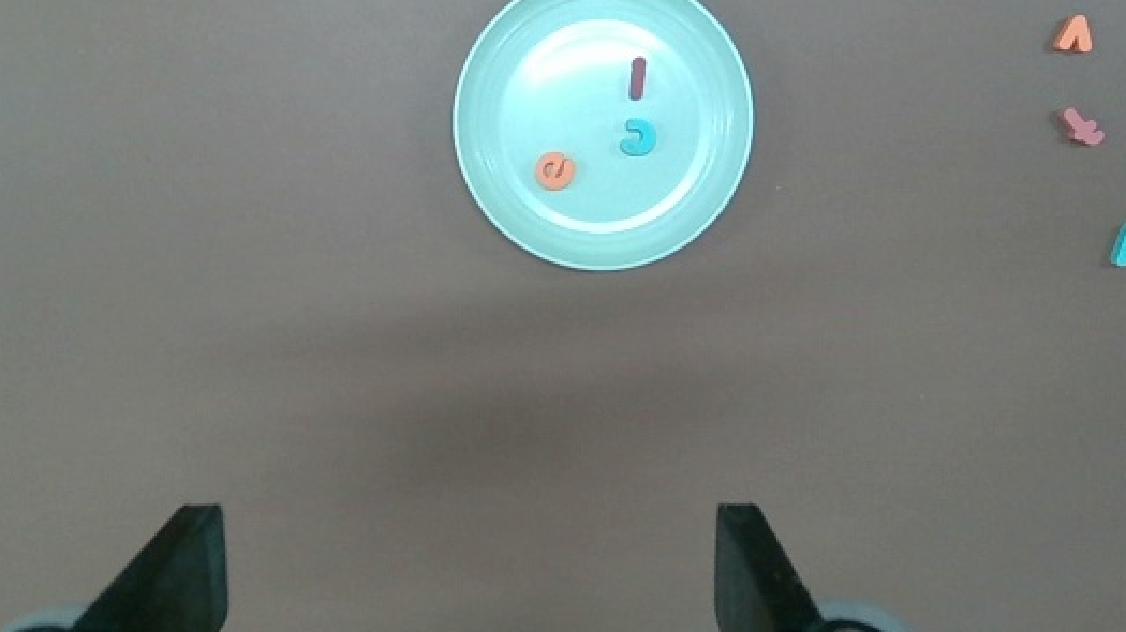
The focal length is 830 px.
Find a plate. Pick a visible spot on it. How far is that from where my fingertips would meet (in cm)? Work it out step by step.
Where the fingertips would meet: pixel (473, 522), depth ≈ 16.4 cm
Plate: pixel (601, 112), depth ≈ 56.5 cm
Ahead = object depth − fingertip depth = 56.5 − 16.4 = 40.1 cm
Right of the fingertips ≈ 6.2 cm
Down from the fingertips ≈ -12.8 cm
Straight-line distance = √(ahead² + right² + down²) = √(40.1² + 6.2² + (-12.8)²) = 42.5 cm
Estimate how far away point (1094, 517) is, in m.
0.600
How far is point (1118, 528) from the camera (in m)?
0.600
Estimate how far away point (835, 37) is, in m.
0.565
